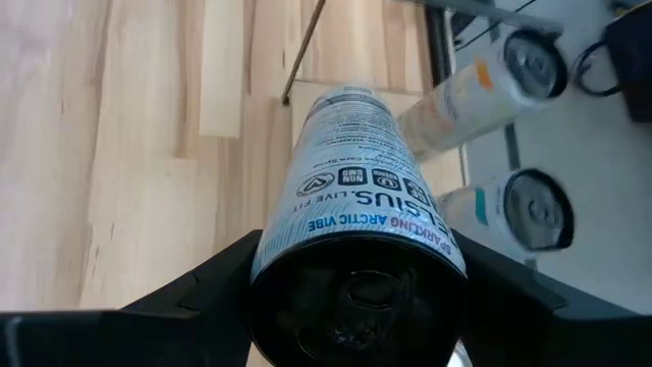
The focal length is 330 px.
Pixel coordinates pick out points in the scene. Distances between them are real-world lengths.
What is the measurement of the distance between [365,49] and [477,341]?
0.411 m

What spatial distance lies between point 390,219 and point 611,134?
7.759 feet

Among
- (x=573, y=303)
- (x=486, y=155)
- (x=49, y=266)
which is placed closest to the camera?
(x=573, y=303)

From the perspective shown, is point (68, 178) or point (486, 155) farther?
point (486, 155)

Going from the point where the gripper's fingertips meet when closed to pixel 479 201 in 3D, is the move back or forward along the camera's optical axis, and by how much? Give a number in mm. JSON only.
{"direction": "forward", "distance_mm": 100}

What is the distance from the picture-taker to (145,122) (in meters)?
0.334

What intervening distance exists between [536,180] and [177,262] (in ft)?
1.004

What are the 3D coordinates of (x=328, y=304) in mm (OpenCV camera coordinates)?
(1, 28, 79)

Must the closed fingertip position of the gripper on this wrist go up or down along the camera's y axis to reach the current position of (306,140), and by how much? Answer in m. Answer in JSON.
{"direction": "up", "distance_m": 0.036}

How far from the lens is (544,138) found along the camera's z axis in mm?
1656

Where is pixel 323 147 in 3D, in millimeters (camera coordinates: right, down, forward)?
(0, -13, 108)

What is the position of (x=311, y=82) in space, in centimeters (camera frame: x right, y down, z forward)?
(-1.3, -11.0, 34.8)

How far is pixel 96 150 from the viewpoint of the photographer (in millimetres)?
316

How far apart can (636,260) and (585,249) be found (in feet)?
1.127

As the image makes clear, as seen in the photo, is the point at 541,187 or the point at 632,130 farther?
the point at 632,130

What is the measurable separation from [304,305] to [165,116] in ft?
1.058

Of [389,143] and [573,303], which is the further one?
[389,143]

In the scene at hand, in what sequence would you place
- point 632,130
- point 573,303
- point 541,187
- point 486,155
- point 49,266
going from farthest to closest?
point 632,130, point 486,155, point 49,266, point 541,187, point 573,303

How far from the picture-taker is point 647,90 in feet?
5.732

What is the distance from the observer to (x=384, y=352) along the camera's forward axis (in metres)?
0.085

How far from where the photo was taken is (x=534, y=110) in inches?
9.33

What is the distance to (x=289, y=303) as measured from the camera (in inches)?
3.12

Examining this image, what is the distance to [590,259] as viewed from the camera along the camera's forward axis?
1.575 meters

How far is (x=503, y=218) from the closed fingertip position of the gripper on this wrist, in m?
0.127

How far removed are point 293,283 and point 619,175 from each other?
2.320m

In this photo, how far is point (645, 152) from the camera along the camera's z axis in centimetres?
185.8

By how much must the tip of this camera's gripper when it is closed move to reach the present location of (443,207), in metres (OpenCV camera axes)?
(0.077, -0.003, 0.133)
